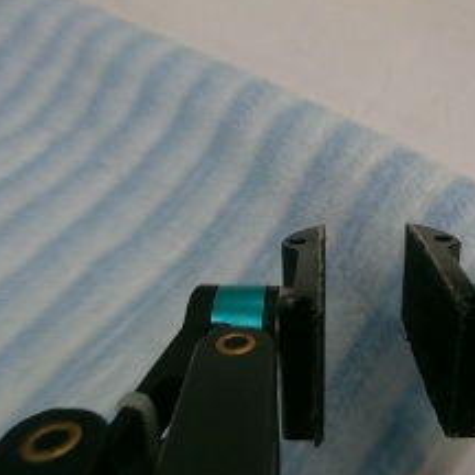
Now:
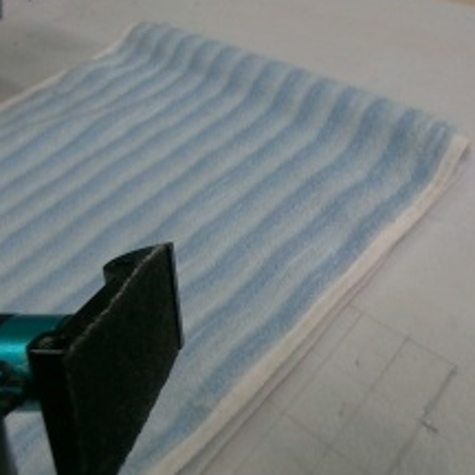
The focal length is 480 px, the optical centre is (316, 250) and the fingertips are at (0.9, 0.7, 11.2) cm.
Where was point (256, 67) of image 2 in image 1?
[187, 72]
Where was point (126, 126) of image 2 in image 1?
out of view
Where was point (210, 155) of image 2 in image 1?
[105, 259]
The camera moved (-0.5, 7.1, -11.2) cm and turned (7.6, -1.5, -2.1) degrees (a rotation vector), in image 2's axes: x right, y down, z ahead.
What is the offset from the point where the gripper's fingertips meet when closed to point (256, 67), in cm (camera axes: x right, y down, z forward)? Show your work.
Same point in image 1: (187, 72)
Lens distortion: small
With the camera's turn undone = (187, 72) rotated by (-7.6, 1.5, 2.1) degrees = (210, 138)
Parallax in y = 138 - 67 = 71 px
Pixels from centre = 138 - 250 = -112 px
Depth = (focal length · move down - pixels from centre · move ahead) / parallax = (480 · 7.1 - (-112) · (-11.2)) / 71 = (3408 - 1254.4) / 71 = 2153.6 / 71 = 30.3 cm
Right of the camera = (x - centre x) · depth / focal length = (256 - 316) · 30.3 / 480 = -3.8 cm
Down from the camera = (y - centre y) · depth / focal length = (67 - 250) · 30.3 / 480 = -11.6 cm
Offset = (right, down, depth) - fingertips = (-3.8, -11.6, 30.3) - (0.9, 0.7, 11.2) = (-4.7, -12.3, 19.1) cm
Would the fingertips close on that exact spot? no
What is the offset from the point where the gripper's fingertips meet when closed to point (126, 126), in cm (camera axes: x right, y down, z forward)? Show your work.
Same point in image 1: out of view, so can't triangulate
Estimated depth ≈ 28.3 cm
Right of the camera = (x - centre x) · depth / focal length = (126 - 316) · 28.3 / 480 = -11.2 cm
Down from the camera = (y - centre y) · depth / focal length = (126 - 250) · 28.3 / 480 = -7.3 cm
Offset = (right, down, depth) - fingertips = (-11.2, -7.3, 28.3) - (0.9, 0.7, 11.2) = (-12.1, -8.0, 17.1) cm
Would the fingertips close on that exact spot? no
